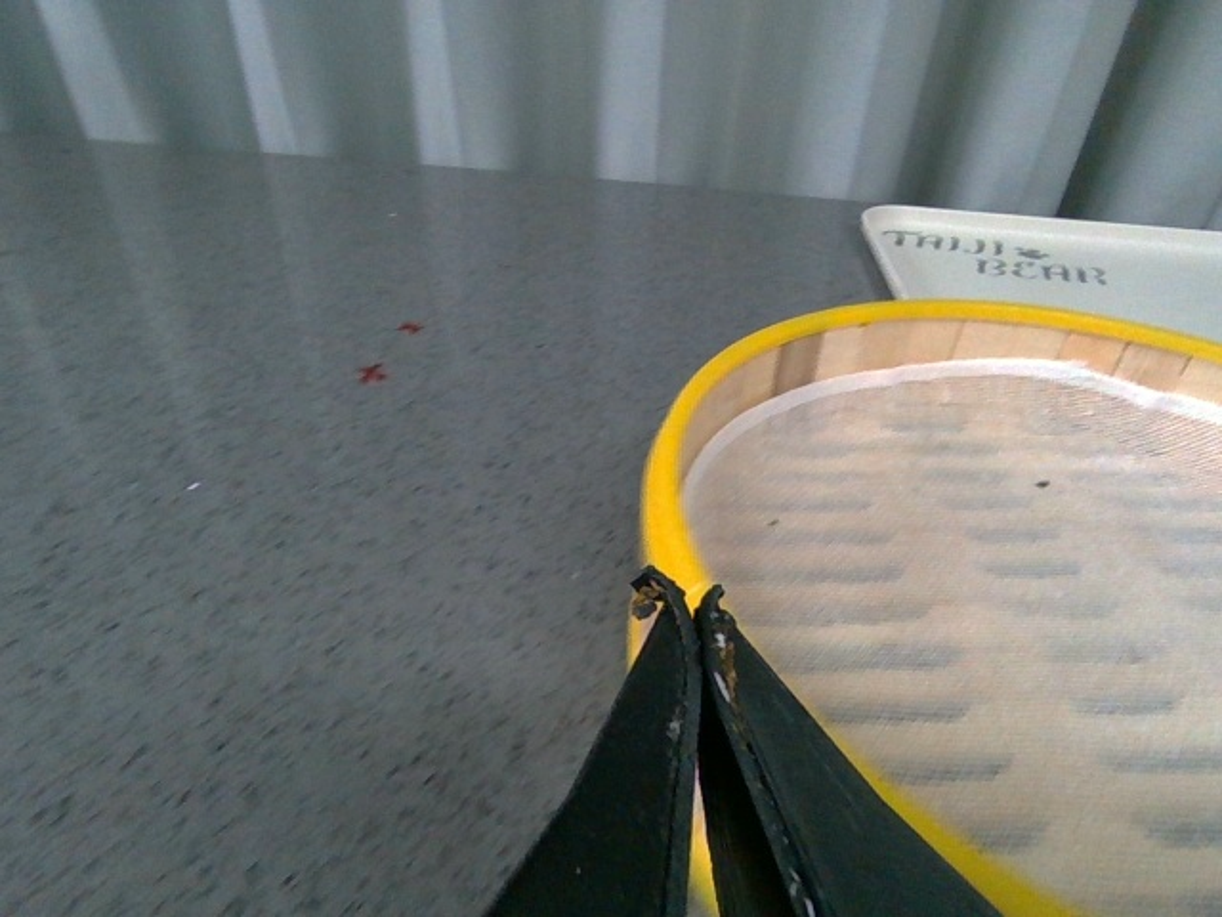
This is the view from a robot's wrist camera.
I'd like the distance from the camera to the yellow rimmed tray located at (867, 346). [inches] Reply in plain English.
The yellow rimmed tray located at (867, 346) appears at a camera distance of 9.8 inches.

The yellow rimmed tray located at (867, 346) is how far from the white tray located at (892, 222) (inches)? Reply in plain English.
A string stretched from the white tray located at (892, 222) to the yellow rimmed tray located at (867, 346) would measure 13.6 inches.

